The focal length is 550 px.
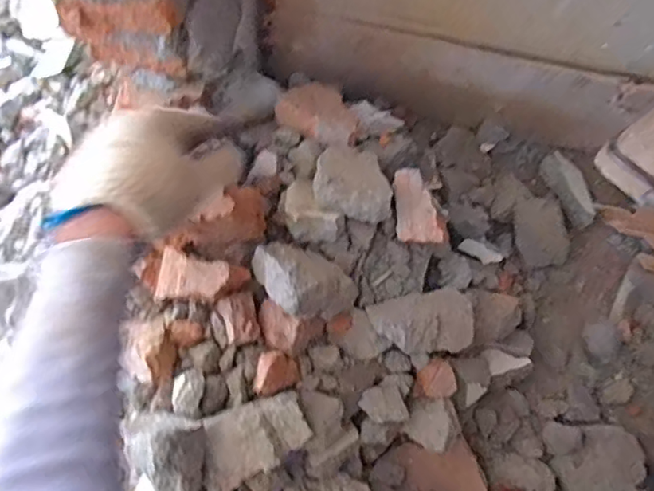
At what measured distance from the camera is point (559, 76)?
0.57 metres

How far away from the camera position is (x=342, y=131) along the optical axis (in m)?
0.55

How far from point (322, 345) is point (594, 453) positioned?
0.33 meters

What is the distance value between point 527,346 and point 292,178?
315 mm

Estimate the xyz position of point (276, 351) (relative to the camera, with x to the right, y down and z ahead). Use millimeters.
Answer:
(-45, 94, 487)

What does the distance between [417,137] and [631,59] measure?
22.8cm

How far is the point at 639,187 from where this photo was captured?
0.35 m

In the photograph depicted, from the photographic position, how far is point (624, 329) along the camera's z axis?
0.65 metres

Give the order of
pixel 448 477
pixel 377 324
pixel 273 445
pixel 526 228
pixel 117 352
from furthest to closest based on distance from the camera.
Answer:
1. pixel 526 228
2. pixel 448 477
3. pixel 377 324
4. pixel 273 445
5. pixel 117 352

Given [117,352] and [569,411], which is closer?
[117,352]

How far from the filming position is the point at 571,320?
66.1 cm

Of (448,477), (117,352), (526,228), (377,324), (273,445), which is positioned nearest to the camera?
(117,352)

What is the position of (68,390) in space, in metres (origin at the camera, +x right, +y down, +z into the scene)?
(-0.124, 0.070, 0.265)

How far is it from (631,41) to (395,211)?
0.868 feet

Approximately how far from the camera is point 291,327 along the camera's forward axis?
1.577 feet

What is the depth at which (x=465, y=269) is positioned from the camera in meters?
0.58

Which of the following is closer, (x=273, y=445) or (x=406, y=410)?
(x=273, y=445)

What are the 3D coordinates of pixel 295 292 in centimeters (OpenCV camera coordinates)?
(-2.5, 3.8, 44.5)

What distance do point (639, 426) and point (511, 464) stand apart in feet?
0.53

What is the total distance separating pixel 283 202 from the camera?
533mm

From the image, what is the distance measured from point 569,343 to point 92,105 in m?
0.61

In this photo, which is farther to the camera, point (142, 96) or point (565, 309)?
point (565, 309)

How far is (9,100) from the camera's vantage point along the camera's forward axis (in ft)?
2.04
